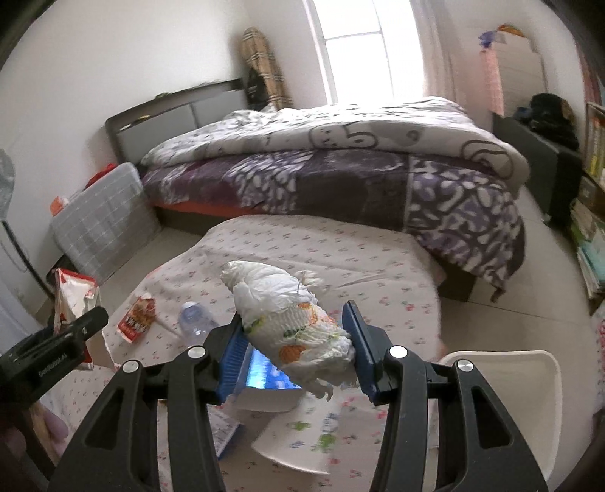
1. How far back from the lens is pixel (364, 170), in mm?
477 mm
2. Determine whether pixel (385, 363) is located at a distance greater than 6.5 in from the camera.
No
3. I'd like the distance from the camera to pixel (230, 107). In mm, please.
1910 mm
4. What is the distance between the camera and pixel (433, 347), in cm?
23.3 cm
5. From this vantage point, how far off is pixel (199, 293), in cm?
40.6 cm
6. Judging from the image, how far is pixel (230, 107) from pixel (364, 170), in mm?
2050 mm
